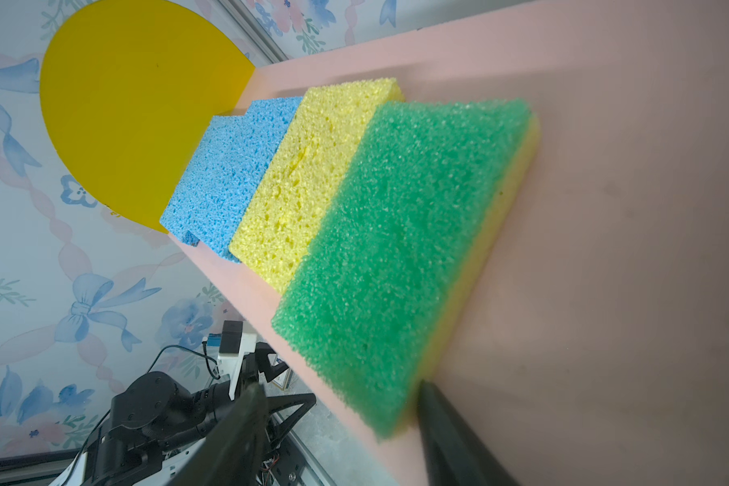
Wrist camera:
tool tip to the sponge at column 393, row 262 along axis (cm):
2.6
the sponge at column 393, row 262 offset above or below gripper aim (wrist camera) (cm):
3.6 up
lateral gap to the sponge at column 393, row 262 (cm):
2.0 right
